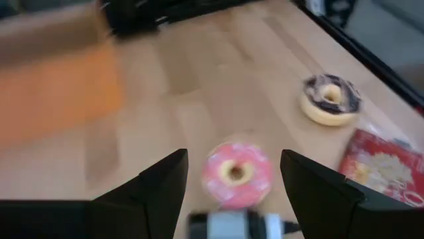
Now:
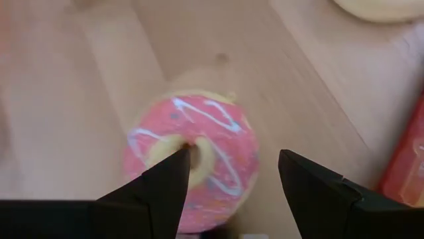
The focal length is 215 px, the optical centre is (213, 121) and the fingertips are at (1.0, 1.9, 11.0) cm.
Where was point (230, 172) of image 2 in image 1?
[261, 180]
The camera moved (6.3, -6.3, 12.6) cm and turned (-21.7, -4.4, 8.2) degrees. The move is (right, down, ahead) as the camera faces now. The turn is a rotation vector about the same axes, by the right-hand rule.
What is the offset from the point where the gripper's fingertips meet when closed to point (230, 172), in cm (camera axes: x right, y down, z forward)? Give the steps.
Match in image 1: (261, 180)
Lens distortion: small
With the camera's turn undone = (261, 180) rotated by (21.7, 4.4, -8.2) degrees = (280, 89)
Shift in y = 89 - 172 = -83 px
Pixels from centre = 89 - 121 = -32 px
Depth = (focal length * move down - pixels from centre * move ahead) / shift = (215 * (-6.3) - (-32) * 12.6) / (-83) = (-1354.5 - (-403.2)) / (-83) = -951.3 / (-83) = 11.5 cm
Right of the camera = (x - centre x) * depth / focal length = (230 - 213) * 11.5 / 215 = 0.9 cm
Down from the camera = (y - centre y) * depth / focal length = (172 - 121) * 11.5 / 215 = 2.7 cm
Offset = (right, down, depth) - fingertips = (0.9, 2.7, 11.5) - (1.0, 1.9, 11.0) = (-0.1, 0.8, 0.5) cm
Would closing now pinch that exact spot? yes
